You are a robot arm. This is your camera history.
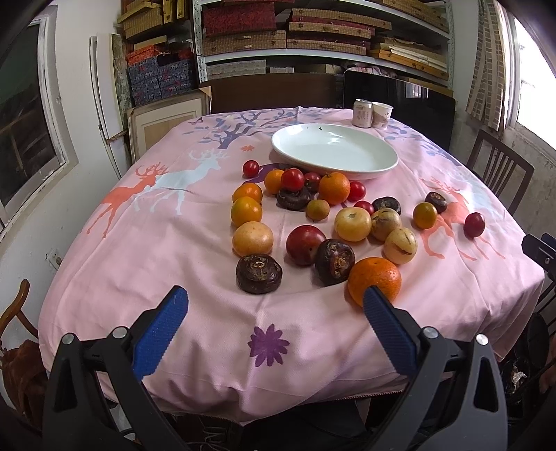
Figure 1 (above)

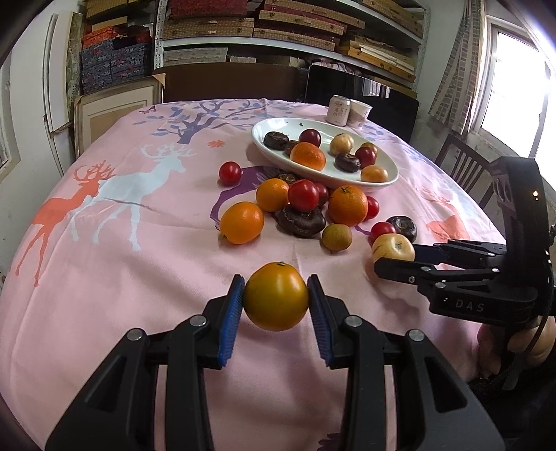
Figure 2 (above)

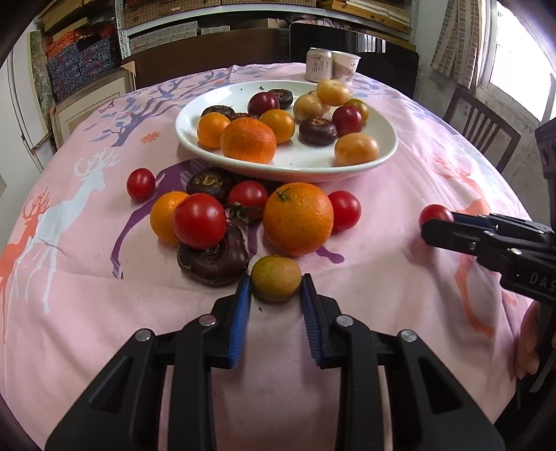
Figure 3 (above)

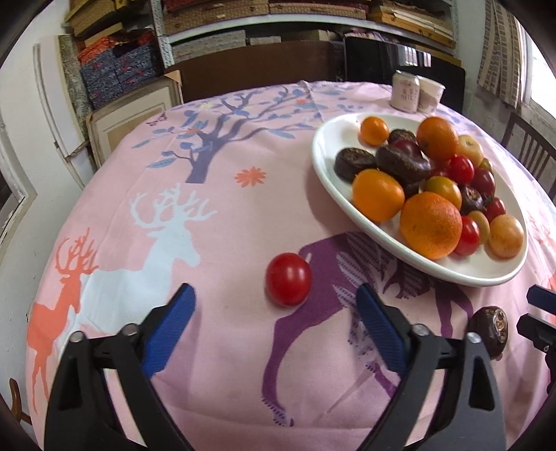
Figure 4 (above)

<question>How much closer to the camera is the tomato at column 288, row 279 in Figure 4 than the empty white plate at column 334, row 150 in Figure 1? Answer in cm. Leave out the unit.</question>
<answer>31.0</answer>
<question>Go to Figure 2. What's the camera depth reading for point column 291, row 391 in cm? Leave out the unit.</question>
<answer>10.4</answer>
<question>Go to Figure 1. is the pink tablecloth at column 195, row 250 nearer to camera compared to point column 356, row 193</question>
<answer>Yes.</answer>
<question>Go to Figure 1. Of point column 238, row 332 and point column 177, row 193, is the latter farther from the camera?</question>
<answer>Yes.</answer>
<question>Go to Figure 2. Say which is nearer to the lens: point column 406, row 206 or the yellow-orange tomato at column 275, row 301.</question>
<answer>yellow-orange tomato at column 275, row 301</answer>
